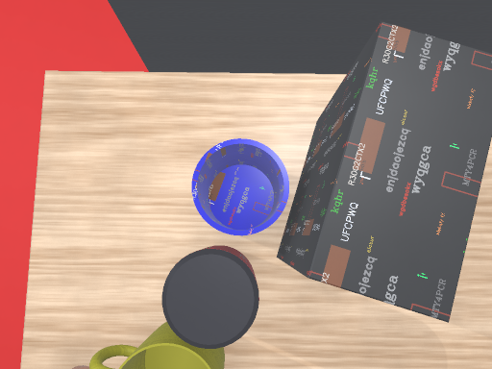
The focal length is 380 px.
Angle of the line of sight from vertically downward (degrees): 8
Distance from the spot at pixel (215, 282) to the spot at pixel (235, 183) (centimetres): 14
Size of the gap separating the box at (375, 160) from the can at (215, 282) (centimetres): 3
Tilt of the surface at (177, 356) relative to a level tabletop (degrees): 0
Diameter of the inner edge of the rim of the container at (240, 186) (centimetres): 7
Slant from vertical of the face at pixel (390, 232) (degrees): 90
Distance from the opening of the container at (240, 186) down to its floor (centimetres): 9
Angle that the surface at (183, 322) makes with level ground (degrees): 0
